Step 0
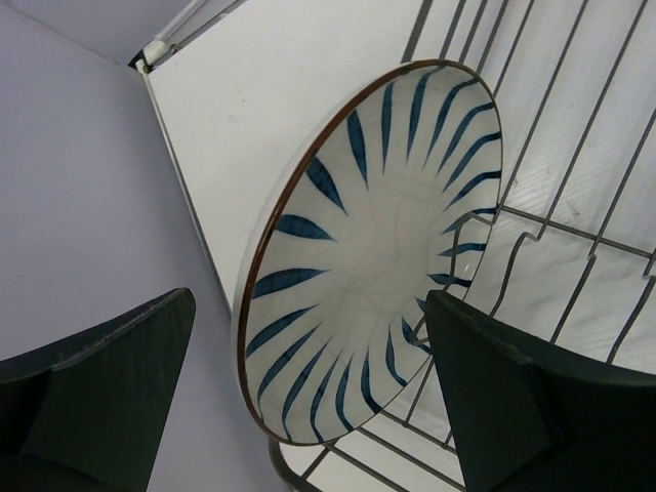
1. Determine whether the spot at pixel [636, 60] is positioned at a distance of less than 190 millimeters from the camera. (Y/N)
N
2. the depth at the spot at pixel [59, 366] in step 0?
Around 78 millimeters
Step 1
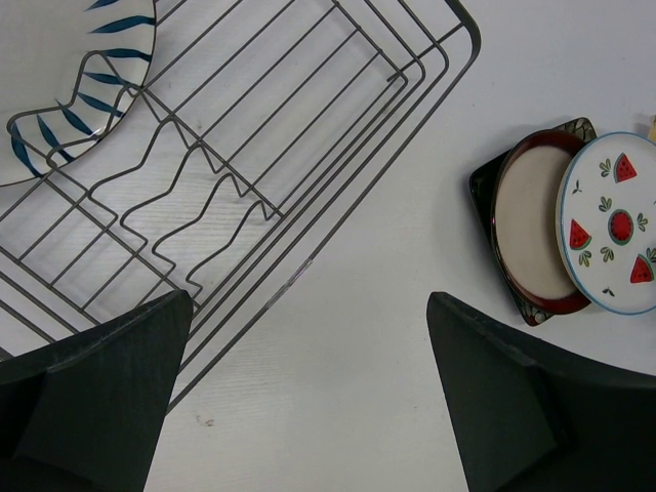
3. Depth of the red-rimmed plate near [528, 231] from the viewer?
Around 421 millimeters
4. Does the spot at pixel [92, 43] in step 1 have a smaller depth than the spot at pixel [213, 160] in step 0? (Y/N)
Y
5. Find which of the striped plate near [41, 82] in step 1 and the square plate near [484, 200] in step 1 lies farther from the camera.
The square plate
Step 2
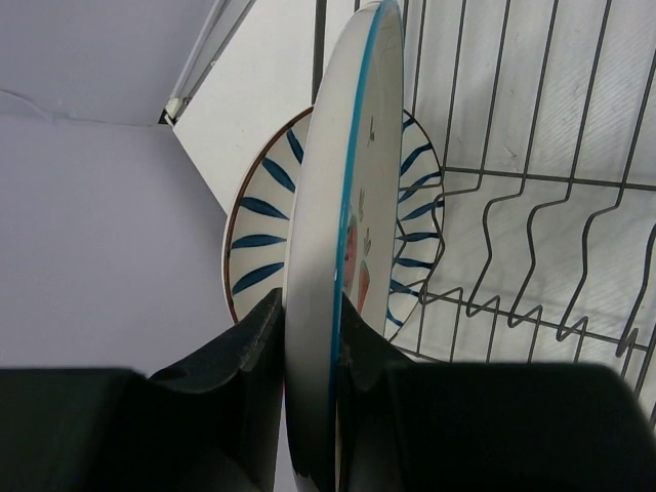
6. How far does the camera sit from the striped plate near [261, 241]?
Around 243 millimeters
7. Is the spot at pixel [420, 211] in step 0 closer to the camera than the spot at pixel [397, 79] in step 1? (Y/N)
Y
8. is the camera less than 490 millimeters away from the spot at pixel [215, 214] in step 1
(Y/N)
Y
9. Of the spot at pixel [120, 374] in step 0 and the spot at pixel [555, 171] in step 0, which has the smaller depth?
The spot at pixel [120, 374] in step 0
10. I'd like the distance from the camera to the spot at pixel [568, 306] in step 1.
Around 434 millimeters
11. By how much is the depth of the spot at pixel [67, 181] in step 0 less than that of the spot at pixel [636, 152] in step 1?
128 millimeters
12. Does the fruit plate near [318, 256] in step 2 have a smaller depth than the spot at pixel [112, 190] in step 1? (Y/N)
Y
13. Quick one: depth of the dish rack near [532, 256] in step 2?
Around 314 millimeters
